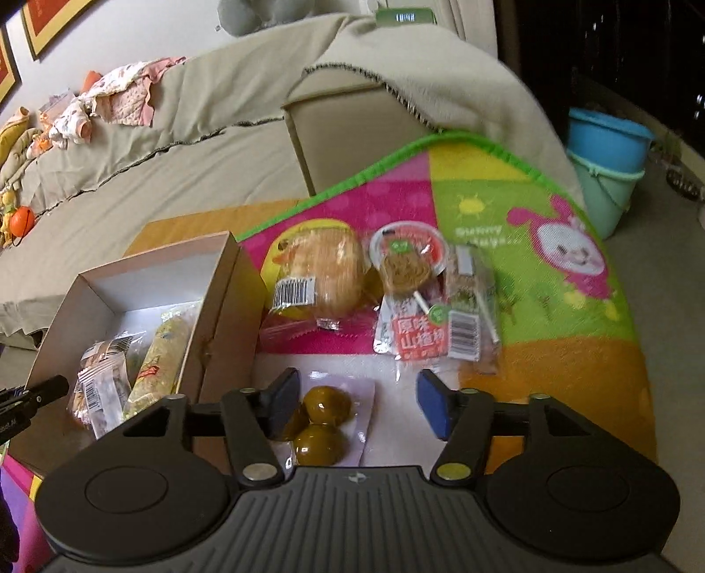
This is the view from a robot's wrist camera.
Operator: Give the pixel coordinates of a red-labelled snack packet.
Robot: 418,340
Operator: depth from camera for the surface at 371,458
Answer in a sentence.
Robot: The depth of the surface at 371,458 is 17.0 centimetres.
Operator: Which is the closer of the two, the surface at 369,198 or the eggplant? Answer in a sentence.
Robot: This image doesn't seem to have an eggplant in it.
